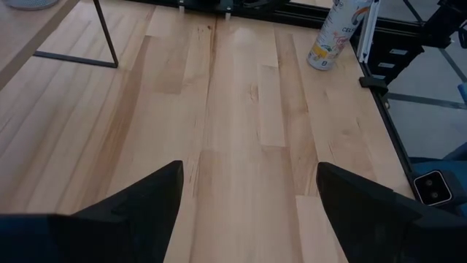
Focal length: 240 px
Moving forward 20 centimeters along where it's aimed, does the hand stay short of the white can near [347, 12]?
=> yes
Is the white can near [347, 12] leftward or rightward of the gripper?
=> From what I can see, right.
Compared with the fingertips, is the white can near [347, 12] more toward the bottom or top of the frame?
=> The white can near [347, 12] is nearer the top of the frame than the fingertips.
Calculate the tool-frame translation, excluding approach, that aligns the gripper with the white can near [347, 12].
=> The gripper should go 17.8 centimeters right and 11.4 centimeters up.
